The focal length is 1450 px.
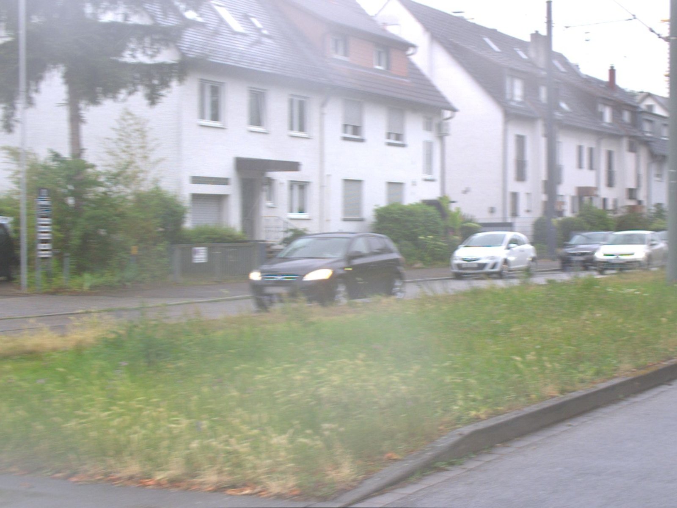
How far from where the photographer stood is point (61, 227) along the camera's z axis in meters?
33.2

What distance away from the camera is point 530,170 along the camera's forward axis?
69464mm

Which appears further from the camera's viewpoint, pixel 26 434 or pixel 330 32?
pixel 330 32

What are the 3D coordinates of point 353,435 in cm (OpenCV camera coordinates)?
(9, 106, 854)

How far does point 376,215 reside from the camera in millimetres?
54086

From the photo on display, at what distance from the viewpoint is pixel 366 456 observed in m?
8.46

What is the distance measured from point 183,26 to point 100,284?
25.4ft

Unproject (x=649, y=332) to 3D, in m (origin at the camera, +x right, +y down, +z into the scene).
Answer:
(3.33, 0.83, 15.59)

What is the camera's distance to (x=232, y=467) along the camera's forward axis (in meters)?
8.09

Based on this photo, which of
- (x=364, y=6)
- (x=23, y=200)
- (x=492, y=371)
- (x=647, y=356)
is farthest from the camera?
(x=364, y=6)

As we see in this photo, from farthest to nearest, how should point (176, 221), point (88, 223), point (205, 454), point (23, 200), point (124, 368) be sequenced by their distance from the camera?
point (176, 221) > point (23, 200) > point (88, 223) > point (124, 368) > point (205, 454)

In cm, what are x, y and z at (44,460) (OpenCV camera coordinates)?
(-175, 122, 863)

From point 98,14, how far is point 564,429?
26855 mm

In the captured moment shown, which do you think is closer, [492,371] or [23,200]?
[492,371]

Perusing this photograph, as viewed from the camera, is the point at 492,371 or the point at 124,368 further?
the point at 492,371

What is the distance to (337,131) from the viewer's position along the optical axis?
167 feet

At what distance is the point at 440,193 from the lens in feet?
195

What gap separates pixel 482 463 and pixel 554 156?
208ft

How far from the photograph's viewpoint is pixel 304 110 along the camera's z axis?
49.3 meters

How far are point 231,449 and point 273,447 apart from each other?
0.52 m

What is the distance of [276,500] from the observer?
769 cm

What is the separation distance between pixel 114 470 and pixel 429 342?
5676 millimetres

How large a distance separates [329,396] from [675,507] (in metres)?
2.91
